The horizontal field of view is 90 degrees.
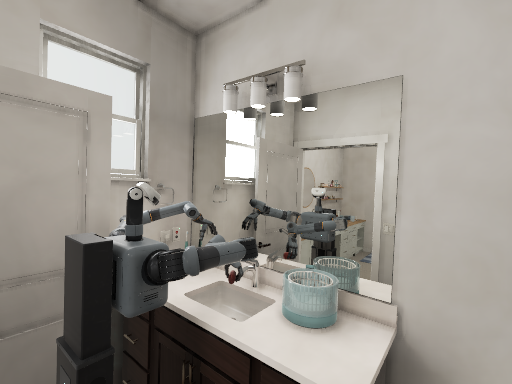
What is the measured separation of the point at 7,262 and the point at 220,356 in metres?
1.054

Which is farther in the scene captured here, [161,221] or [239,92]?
[161,221]

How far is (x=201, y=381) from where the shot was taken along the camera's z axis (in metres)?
1.227

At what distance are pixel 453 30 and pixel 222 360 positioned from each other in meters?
1.715

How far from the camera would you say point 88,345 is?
32.39 inches

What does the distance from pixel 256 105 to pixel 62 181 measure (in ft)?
3.694

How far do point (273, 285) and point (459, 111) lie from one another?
4.238ft

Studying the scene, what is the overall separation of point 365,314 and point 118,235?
123.1 centimetres

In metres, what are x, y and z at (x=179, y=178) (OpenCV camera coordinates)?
(-0.609, -0.107, 2.043)

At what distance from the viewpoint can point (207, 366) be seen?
1.192 m

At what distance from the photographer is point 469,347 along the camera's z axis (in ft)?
3.395

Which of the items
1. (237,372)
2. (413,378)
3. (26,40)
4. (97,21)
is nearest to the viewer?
(237,372)

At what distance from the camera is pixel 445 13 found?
108.5 centimetres

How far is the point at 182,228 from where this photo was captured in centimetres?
208.7

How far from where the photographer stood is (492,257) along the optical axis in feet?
3.257

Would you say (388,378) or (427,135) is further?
(388,378)

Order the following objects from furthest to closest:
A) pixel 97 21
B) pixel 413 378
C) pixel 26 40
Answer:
pixel 97 21
pixel 26 40
pixel 413 378

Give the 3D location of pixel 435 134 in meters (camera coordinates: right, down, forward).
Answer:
(0.773, -0.248, 1.106)

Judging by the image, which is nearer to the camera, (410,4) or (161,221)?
(410,4)

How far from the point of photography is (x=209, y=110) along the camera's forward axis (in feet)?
6.587

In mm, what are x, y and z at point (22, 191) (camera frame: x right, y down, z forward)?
(-1087, -2, 1195)

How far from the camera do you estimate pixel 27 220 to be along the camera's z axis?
47.77 inches

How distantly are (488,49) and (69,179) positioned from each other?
1.969 m
